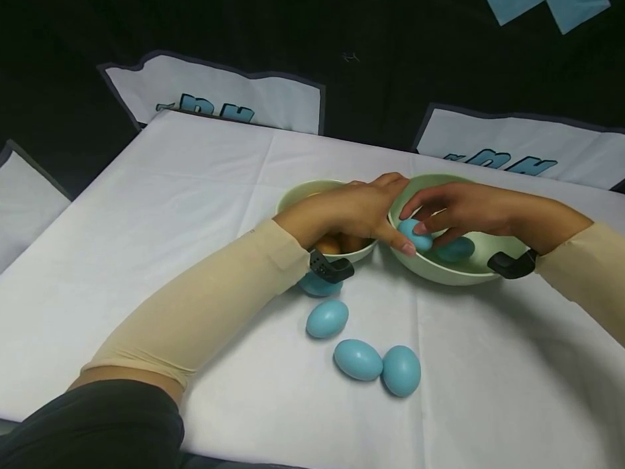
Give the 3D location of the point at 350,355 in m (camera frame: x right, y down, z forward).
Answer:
(0.045, 0.158, 0.374)

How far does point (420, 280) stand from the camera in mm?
466

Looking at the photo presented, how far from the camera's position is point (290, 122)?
65.5cm

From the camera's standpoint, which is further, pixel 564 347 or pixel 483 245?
pixel 483 245

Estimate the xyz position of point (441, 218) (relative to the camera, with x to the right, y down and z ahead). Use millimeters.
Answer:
(163, -23, 397)

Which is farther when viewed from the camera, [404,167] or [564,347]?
[404,167]

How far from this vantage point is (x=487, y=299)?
45.5cm

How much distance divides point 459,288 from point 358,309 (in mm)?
156

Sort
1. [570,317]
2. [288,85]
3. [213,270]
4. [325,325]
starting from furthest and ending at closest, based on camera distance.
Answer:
[288,85], [570,317], [325,325], [213,270]

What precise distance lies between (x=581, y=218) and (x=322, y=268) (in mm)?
274

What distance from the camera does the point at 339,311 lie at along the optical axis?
402 millimetres

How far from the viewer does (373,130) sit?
2.035 feet

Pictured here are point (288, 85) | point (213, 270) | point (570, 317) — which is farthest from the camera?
point (288, 85)

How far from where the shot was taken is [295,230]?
0.344 metres

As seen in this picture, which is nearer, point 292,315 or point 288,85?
point 292,315

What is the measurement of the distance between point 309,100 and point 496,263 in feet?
1.475

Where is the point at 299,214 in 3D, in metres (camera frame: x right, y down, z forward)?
(-0.014, -0.025, 0.353)

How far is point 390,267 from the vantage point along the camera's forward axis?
478 mm

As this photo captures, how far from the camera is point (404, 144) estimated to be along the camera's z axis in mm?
638

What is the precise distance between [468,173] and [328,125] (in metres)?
0.300

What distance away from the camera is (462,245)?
0.454 meters

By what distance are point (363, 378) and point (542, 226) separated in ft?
0.884

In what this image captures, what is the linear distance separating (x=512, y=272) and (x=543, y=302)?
137 millimetres
